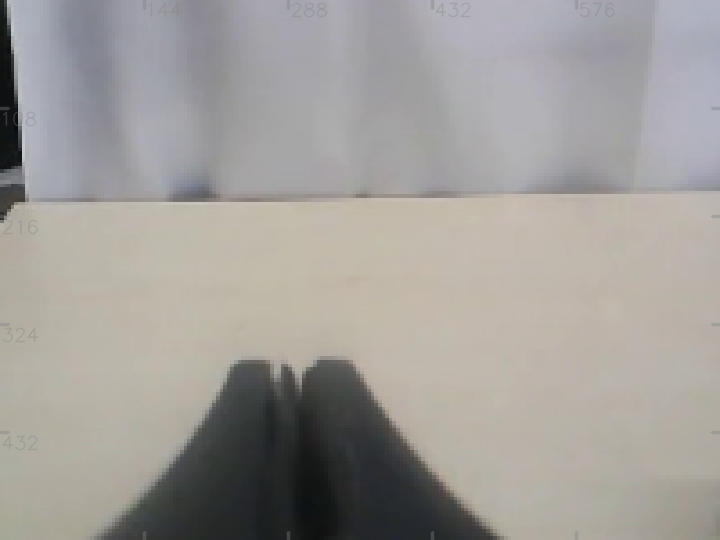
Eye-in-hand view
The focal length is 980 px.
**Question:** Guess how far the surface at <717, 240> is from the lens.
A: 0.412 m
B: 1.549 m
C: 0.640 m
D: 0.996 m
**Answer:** C: 0.640 m

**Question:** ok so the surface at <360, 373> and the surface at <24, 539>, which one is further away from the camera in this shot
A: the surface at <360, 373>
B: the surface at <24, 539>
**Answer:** A: the surface at <360, 373>

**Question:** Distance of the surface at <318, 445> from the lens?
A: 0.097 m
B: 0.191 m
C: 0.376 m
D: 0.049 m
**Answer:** A: 0.097 m

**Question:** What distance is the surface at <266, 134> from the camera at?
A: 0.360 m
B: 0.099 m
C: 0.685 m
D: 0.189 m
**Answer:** C: 0.685 m

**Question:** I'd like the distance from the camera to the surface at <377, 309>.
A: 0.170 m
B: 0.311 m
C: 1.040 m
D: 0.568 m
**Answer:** D: 0.568 m

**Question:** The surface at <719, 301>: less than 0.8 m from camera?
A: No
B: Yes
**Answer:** B: Yes

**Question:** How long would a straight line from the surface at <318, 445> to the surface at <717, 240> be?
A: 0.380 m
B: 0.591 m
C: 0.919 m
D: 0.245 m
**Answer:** B: 0.591 m

